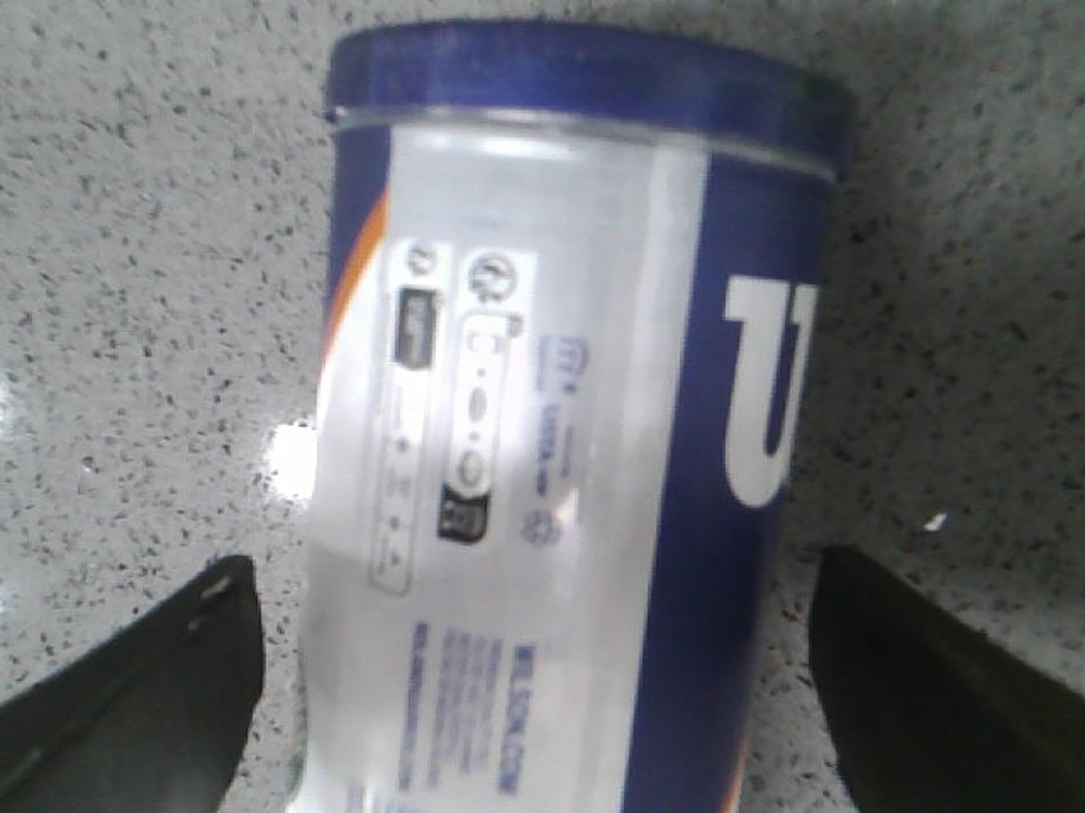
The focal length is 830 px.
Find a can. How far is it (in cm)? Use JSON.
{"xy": [582, 210], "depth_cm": 9.5}
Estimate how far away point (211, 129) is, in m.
0.182
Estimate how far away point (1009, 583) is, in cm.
16.2
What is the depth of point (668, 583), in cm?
10.4
